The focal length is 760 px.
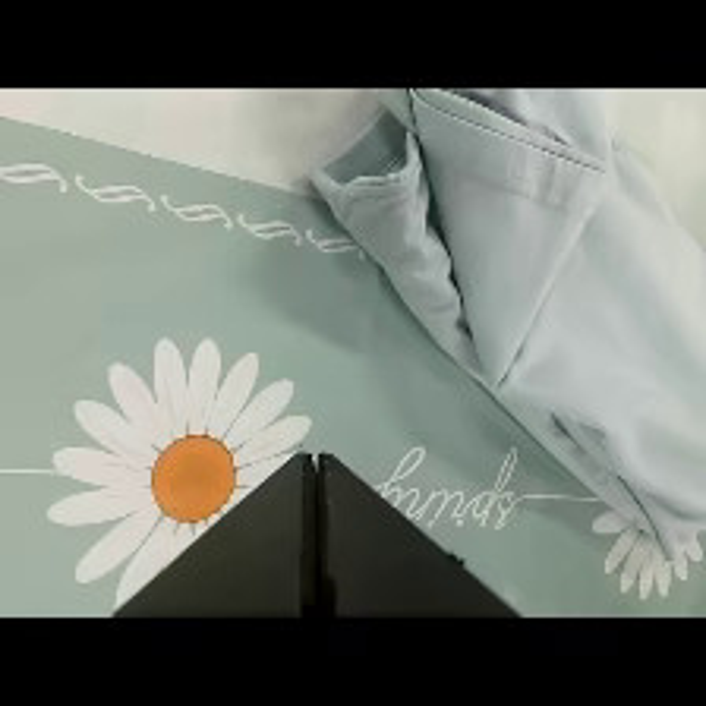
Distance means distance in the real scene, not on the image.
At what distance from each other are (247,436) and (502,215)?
0.514 ft

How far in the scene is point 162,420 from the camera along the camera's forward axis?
318 mm

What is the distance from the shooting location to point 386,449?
0.376 m

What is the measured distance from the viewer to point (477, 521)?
0.407 metres

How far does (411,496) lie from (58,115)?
0.781 ft

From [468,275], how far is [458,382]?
0.060 m

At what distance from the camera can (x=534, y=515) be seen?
428 millimetres

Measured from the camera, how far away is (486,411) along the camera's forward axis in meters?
0.408

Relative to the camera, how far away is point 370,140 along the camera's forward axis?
1.198 ft

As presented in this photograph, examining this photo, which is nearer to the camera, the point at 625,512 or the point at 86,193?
the point at 86,193

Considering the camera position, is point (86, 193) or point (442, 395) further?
point (442, 395)

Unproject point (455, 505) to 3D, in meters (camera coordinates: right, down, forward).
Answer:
(0.067, 0.074, 0.399)

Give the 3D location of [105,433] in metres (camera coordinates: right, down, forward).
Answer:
(-0.090, 0.027, 0.306)

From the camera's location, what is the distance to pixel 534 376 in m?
0.394

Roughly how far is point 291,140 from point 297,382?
11.1 cm

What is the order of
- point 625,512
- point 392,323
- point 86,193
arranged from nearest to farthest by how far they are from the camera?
point 86,193 < point 392,323 < point 625,512

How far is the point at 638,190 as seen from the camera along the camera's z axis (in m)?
0.441

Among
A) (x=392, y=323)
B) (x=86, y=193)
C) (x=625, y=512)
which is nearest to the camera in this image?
(x=86, y=193)

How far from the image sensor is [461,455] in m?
0.400

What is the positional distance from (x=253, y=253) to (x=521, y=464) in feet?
0.641

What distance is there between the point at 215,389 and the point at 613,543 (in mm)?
277

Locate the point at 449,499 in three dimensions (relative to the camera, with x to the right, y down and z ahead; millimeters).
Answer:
(63, 70, 397)

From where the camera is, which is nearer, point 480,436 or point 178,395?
point 178,395
